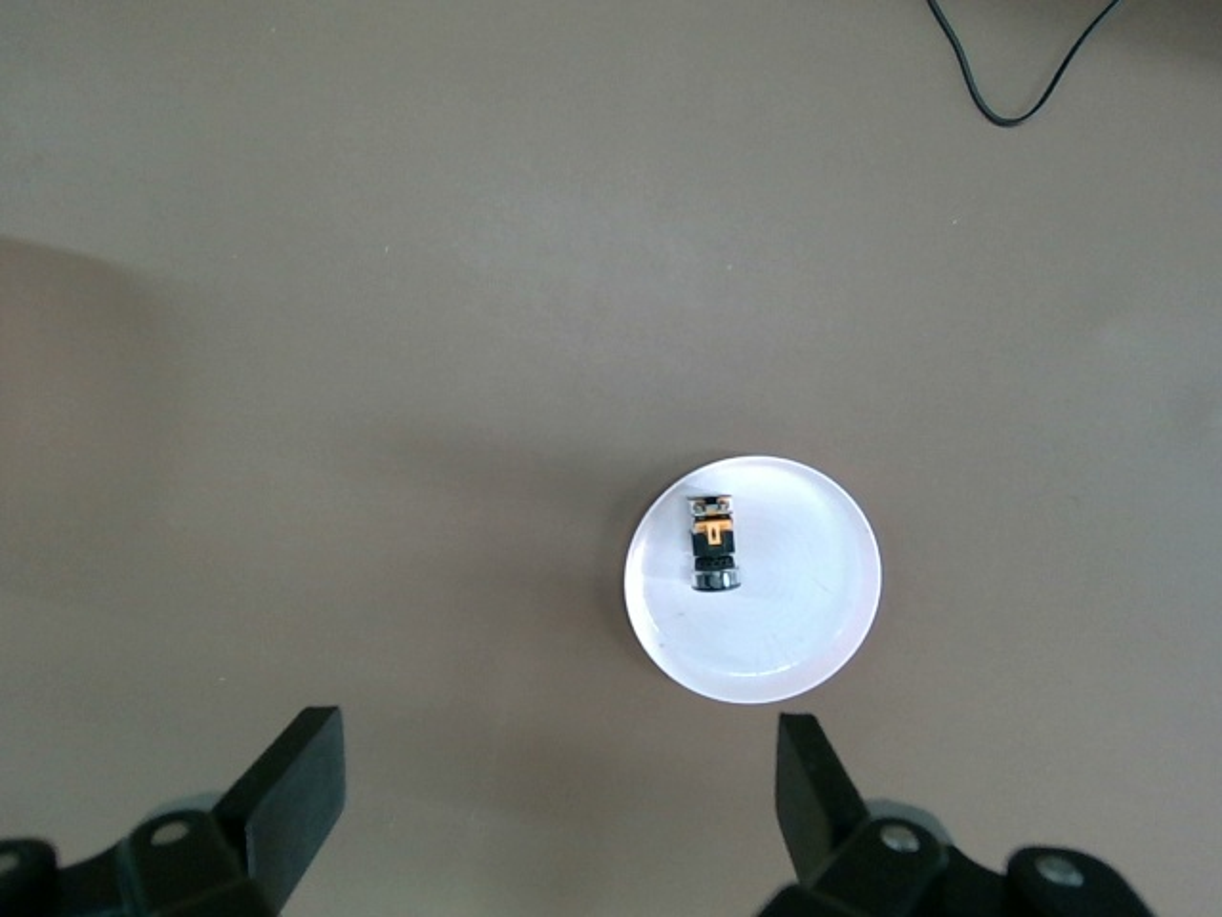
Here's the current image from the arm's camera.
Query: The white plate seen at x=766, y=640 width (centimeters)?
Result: 18.6 cm
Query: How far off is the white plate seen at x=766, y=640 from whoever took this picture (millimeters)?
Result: 554 mm
